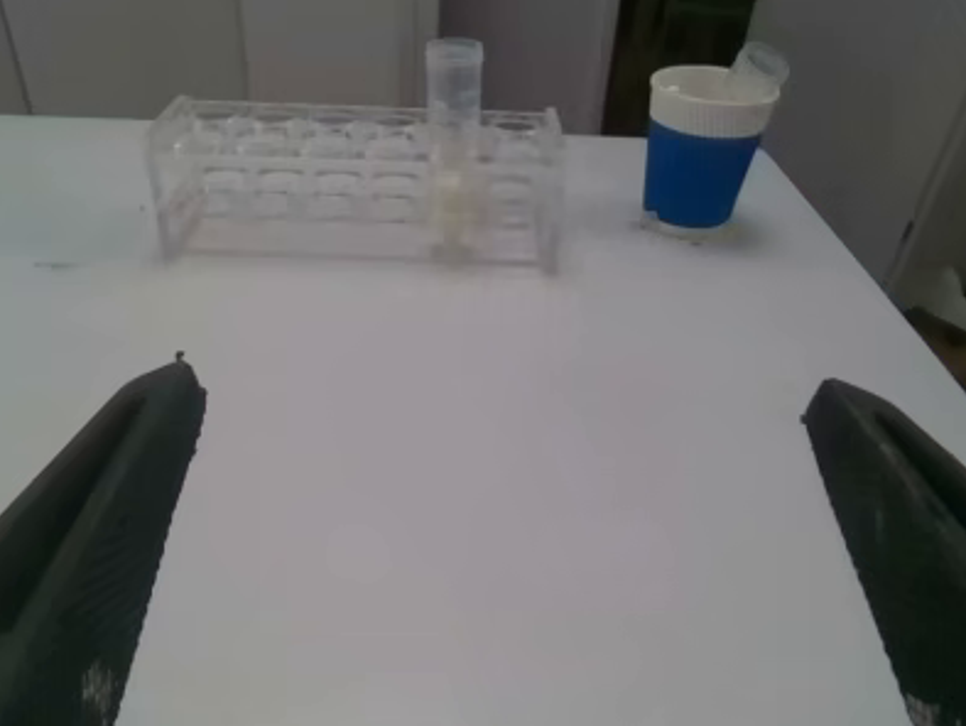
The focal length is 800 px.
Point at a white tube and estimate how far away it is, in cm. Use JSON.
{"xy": [454, 160], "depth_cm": 46.3}
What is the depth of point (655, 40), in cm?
252.4
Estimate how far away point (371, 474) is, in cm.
34.5
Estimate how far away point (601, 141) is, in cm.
65.3
